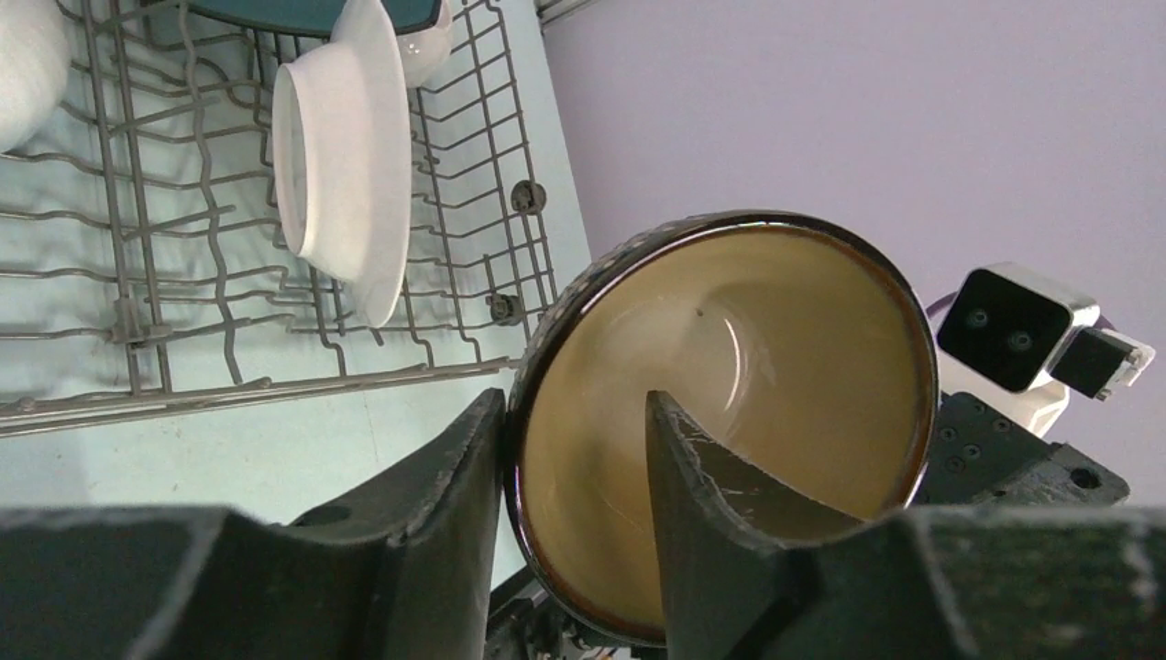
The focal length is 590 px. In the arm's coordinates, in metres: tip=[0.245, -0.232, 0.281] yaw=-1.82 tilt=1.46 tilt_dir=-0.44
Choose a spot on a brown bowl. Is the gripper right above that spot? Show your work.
Brown bowl: pixel (747, 312)
Spot straight below the gripper: (577, 401)
Error right in the picture ~ 0.015 m
Error up in the picture ~ 0.020 m
Picture right, in the arm's axes = (cos(yaw), sin(yaw)) = (cos(-1.82), sin(-1.82)) = (-0.247, -0.969)
Picture up, in the arm's axes = (-sin(yaw), cos(yaw)) = (0.969, -0.247)
Move = error right * picture right + error up * picture up = 0.015 * (-0.247, -0.969) + 0.020 * (0.969, -0.247) = (0.016, -0.019) m
Goal = tip + move = (0.245, -0.232) + (0.016, -0.019) = (0.261, -0.251) m
Length of the move = sqrt(0.016**2 + (-0.019)**2) = 0.025 m
Lined up (within 0.02 m)? 0.025 >= 0.02, so no
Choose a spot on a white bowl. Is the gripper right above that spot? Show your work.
White bowl: pixel (337, 103)
Spot straight below the gripper: (577, 401)
Error right in the picture ~ -0.008 m
Error up in the picture ~ 0.171 m
Picture right, in the arm's axes = (cos(yaw), sin(yaw)) = (cos(-1.82), sin(-1.82)) = (-0.247, -0.969)
Picture up, in the arm's axes = (-sin(yaw), cos(yaw)) = (0.969, -0.247)
Move = error right * picture right + error up * picture up = -0.008 * (-0.247, -0.969) + 0.171 * (0.969, -0.247) = (0.168, -0.034) m
Goal = tip + move = (0.245, -0.232) + (0.168, -0.034) = (0.413, -0.266) m
Length of the move = sqrt(0.168**2 + (-0.034)**2) = 0.171 m
Lined up (within 0.02 m)? 0.171 >= 0.02, so no
